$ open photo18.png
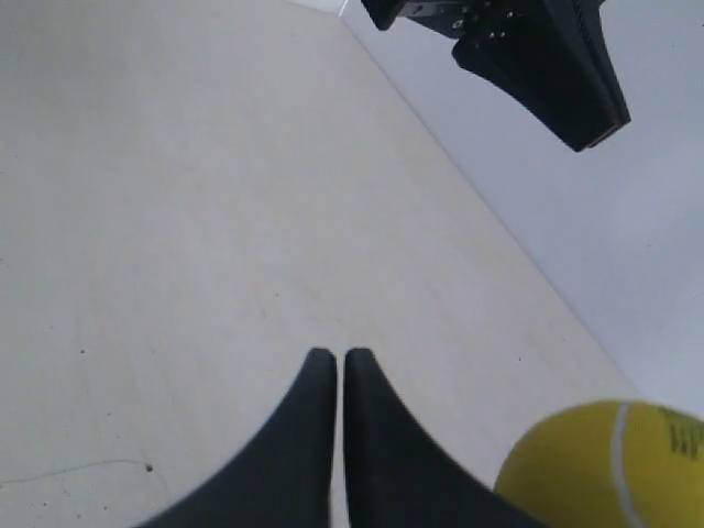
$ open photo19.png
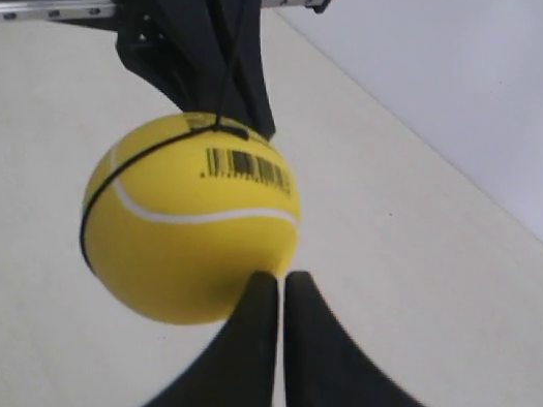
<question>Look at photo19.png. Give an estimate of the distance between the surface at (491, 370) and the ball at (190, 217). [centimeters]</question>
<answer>37.5</answer>
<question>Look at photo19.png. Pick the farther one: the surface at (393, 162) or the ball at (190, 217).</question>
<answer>surface at (393, 162)</answer>
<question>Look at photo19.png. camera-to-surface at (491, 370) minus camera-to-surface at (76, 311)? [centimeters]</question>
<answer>5.4</answer>
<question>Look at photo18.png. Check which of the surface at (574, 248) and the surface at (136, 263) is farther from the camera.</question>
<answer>surface at (574, 248)</answer>
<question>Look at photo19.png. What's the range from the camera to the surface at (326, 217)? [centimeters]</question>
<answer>49.4</answer>
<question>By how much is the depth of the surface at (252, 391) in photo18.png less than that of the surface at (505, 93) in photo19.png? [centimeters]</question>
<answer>16.3</answer>
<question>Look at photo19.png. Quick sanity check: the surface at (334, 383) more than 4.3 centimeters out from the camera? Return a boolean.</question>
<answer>true</answer>
